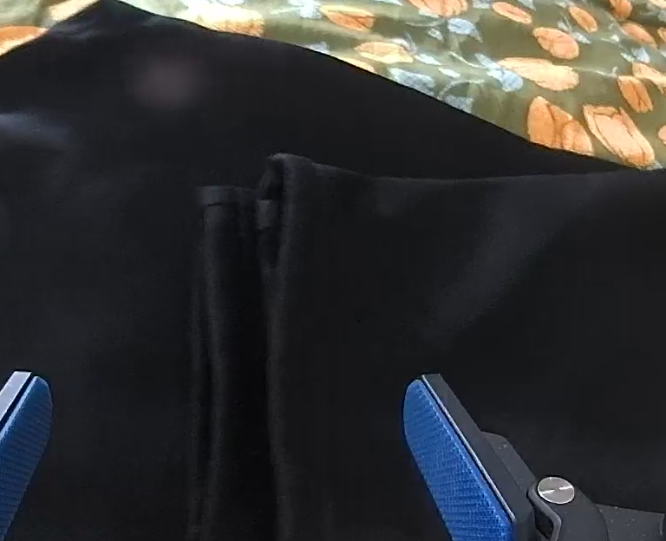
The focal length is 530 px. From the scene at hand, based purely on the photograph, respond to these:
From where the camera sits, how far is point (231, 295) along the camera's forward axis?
0.155 m

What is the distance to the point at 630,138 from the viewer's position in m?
0.279

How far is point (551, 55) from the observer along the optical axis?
31.8cm

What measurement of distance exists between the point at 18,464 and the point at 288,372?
0.076 meters

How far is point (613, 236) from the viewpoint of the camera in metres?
0.198

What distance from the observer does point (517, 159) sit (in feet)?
0.737

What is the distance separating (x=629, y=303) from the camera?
197 mm

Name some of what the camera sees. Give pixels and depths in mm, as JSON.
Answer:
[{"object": "hems", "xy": [239, 356], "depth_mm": 148}]

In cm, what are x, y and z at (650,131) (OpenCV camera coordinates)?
(20.5, -8.1, 28.8)

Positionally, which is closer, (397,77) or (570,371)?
(570,371)

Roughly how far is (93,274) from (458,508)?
134 millimetres

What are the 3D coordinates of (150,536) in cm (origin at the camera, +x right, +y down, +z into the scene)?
(-5.0, 7.9, 13.7)

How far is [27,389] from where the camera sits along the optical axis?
98 mm

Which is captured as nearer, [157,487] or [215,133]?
[157,487]

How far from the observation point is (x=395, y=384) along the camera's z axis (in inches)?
6.34

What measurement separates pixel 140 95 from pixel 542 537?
0.197m

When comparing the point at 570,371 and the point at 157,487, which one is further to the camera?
the point at 570,371

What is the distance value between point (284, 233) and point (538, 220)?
0.331 feet
